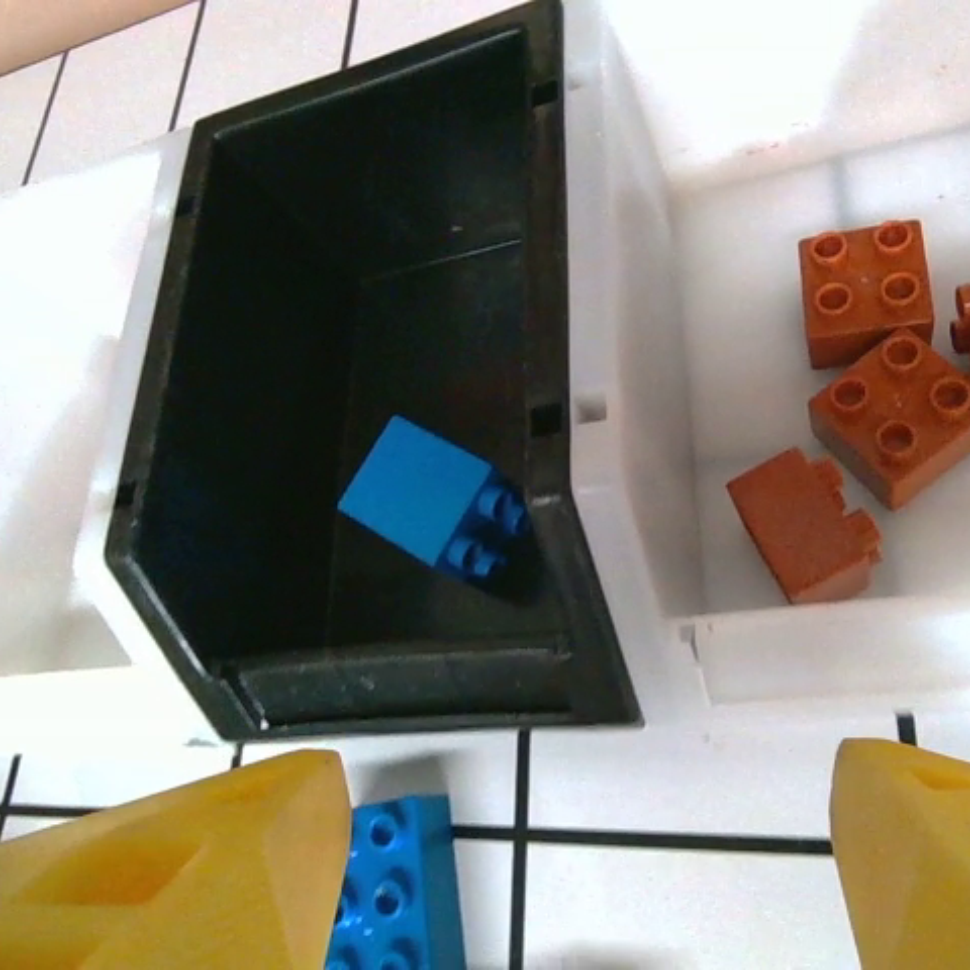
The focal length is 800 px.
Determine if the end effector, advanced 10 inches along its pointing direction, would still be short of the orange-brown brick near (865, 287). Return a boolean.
False
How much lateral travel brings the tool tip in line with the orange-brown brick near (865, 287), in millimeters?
Approximately 75 millimeters right.
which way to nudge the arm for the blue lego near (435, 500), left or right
The blue lego near (435, 500)? left.
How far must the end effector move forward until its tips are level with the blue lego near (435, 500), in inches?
Around 5.0 inches forward.
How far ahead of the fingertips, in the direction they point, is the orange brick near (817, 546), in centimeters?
8.8 centimeters.
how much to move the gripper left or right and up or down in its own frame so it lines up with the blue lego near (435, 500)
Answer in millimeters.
It's 38 millimeters left and 27 millimeters down.
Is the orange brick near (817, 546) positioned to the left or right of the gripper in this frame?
Going by the photo, right.
